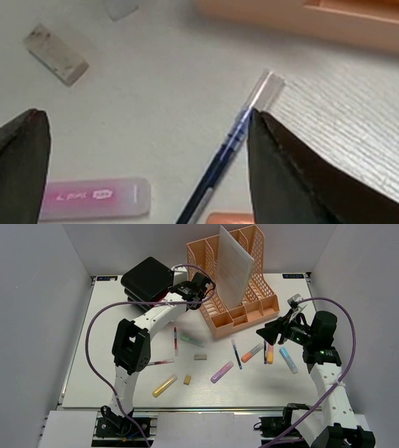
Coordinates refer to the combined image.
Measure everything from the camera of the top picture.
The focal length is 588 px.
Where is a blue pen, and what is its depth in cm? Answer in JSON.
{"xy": [217, 170], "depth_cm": 36.2}
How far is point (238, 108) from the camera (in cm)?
38.0
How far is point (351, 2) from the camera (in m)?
0.374
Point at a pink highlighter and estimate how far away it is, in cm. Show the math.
Position in the image: (95, 199)
Edges: (93, 180), (95, 220)
Span in pixels = sqrt((95 - 93)^2 + (220 - 180)^2) = 40 px
Physical span ≈ 2.5 cm
Depth = focal length * physical span / span in pixels = 588 * 2.5 / 40 = 36.8 cm
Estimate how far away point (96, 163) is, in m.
0.394
